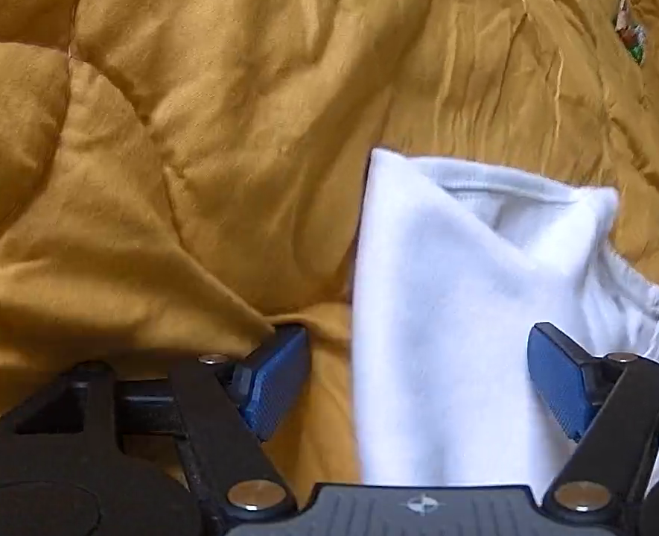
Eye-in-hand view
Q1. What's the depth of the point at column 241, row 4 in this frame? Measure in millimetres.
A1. It's 117mm away.

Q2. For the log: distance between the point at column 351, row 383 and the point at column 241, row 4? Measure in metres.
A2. That's roughly 0.093m.

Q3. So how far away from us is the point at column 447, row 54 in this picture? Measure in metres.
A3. The depth is 0.195m.

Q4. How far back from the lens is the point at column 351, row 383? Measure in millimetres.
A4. Maybe 134mm.

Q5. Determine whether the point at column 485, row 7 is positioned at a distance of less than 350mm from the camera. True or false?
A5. True

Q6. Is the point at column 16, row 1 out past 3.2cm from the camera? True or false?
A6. True

